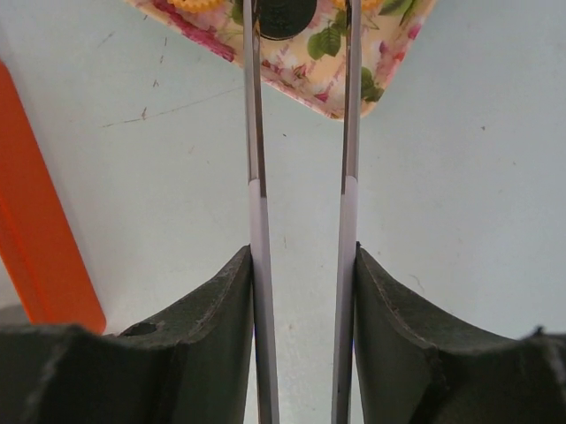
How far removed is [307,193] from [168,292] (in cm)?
12.2

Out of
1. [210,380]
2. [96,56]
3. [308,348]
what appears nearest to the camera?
[210,380]

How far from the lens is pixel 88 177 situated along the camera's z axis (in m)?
0.26

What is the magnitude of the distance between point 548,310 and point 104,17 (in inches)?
15.07

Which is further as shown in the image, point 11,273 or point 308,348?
point 308,348

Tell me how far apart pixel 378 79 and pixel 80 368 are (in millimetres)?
239

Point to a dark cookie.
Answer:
(283, 15)

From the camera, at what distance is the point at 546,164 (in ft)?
0.87

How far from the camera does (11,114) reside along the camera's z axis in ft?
0.77

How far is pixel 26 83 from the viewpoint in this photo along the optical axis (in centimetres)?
24.6

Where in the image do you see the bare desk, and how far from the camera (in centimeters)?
[505,177], 26.6 centimeters

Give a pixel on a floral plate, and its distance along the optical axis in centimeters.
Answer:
(319, 75), 24.5 centimeters

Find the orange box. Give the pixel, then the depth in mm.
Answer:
(19,203), 223 mm

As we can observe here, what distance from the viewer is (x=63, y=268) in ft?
0.81

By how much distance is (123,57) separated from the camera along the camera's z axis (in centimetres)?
24.4

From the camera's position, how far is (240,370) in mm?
98

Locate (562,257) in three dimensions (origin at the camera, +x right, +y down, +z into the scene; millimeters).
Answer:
(218, 36, 281)

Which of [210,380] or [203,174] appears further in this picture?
[203,174]

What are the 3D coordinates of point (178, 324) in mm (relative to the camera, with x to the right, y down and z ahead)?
(-21, 22, 77)

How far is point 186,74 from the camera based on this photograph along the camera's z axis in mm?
247

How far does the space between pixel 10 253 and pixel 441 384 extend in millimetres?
231
